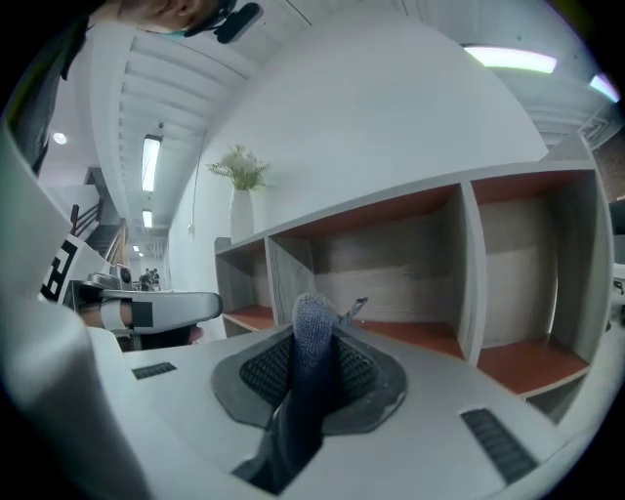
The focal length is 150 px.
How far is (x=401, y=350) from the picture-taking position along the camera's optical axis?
0.198 ft

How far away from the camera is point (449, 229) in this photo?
0.19 meters

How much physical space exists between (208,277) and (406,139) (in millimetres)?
1192

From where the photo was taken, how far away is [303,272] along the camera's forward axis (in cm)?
34.4

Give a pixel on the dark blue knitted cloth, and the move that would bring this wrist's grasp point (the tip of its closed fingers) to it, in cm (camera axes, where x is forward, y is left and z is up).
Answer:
(313, 328), offset (-2.0, -0.7, 0.3)

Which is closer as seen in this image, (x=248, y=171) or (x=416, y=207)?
(x=416, y=207)

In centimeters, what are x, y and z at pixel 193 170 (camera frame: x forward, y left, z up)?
(132.9, 140.9, 94.2)

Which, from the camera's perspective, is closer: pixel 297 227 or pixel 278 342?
pixel 278 342

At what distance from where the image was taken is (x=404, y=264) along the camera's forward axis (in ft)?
0.84

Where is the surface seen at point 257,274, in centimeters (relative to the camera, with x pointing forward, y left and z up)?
(51.4, 20.5, -9.0)

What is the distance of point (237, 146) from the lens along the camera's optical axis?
374mm

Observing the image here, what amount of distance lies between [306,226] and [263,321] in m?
0.28

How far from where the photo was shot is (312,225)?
0.24m

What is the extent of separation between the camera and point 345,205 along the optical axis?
0.610 feet

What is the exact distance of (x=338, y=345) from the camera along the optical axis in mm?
84

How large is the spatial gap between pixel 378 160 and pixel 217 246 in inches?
20.95

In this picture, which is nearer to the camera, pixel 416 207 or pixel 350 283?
pixel 416 207

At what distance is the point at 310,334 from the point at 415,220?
27.1 centimetres
